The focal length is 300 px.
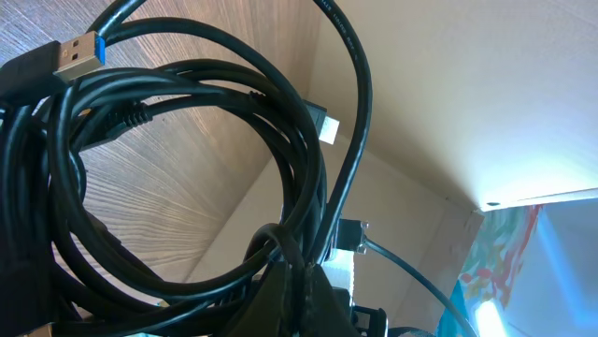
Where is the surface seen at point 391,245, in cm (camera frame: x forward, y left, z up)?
(106.2, -32.1, -26.7)

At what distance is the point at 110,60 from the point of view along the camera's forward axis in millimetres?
249

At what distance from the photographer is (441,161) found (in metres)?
0.920

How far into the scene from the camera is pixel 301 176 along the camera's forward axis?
0.133m

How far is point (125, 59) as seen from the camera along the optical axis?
262 millimetres

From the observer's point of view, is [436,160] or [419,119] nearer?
[419,119]

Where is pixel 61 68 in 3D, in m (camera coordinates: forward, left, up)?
(0.088, 0.070, 0.029)

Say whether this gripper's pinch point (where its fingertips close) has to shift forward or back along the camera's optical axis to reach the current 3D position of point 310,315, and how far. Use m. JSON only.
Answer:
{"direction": "back", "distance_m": 0.033}

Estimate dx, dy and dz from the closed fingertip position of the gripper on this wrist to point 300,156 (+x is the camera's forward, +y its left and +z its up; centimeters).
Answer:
(3.9, -0.1, 3.9)

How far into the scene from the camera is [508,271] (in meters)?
2.335

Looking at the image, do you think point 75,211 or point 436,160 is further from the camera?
point 436,160

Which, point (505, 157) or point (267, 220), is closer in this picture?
point (505, 157)

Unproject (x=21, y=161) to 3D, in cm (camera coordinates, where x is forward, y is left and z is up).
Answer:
(10.1, 9.4, 0.3)

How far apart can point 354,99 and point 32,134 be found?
861 millimetres

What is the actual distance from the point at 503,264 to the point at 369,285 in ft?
6.403

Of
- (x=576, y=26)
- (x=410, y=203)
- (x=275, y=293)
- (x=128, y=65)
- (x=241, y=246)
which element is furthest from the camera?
(x=410, y=203)

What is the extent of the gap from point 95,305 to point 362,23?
668 millimetres

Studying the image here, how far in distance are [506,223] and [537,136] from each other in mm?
2298

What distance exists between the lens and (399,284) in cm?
102.8

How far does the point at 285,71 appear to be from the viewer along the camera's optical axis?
0.667m

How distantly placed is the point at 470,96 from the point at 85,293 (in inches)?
28.50

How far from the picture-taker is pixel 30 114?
100 millimetres

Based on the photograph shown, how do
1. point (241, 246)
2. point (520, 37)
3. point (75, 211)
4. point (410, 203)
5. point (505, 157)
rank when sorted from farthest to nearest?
point (410, 203) > point (241, 246) > point (505, 157) > point (520, 37) > point (75, 211)

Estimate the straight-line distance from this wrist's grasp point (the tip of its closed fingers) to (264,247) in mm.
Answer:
20

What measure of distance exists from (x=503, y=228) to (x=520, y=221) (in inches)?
5.99

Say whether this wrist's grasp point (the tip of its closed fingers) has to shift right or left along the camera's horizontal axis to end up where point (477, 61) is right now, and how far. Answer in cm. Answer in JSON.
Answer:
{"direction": "right", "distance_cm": 33.3}

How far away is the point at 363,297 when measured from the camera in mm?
1012
